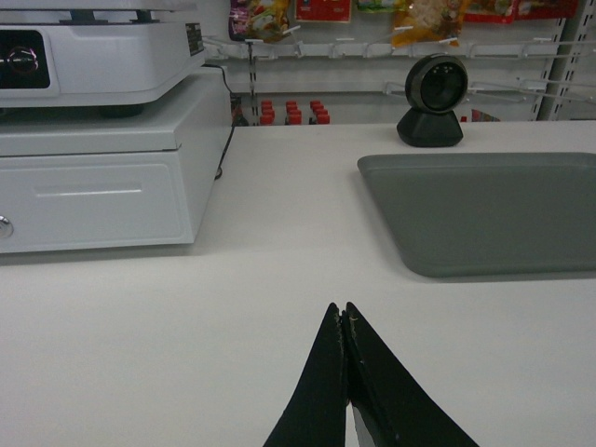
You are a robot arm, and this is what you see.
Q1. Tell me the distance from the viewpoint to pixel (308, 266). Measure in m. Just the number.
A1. 0.319

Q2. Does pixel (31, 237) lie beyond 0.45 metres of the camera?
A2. No

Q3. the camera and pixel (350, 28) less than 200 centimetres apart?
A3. Yes

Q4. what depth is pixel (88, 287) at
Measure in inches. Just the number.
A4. 11.6

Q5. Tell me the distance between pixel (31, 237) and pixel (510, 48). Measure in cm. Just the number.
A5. 129.3

